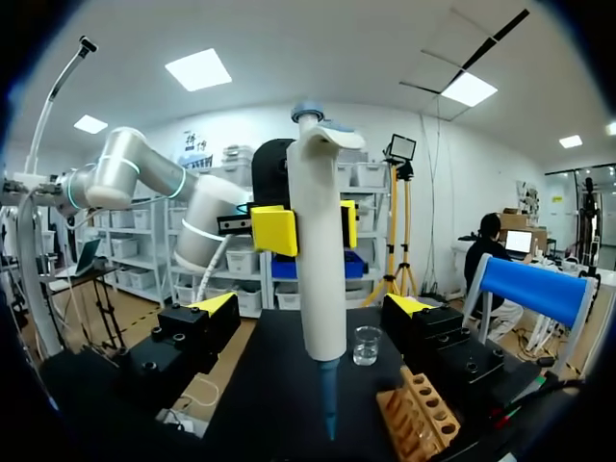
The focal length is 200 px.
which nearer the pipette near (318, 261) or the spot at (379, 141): pipette near (318, 261)
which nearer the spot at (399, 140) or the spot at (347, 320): spot at (347, 320)
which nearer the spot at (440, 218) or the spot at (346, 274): spot at (346, 274)
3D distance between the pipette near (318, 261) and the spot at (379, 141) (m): 2.63
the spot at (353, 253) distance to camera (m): 2.20
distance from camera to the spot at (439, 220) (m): 2.38
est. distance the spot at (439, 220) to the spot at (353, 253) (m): 1.34
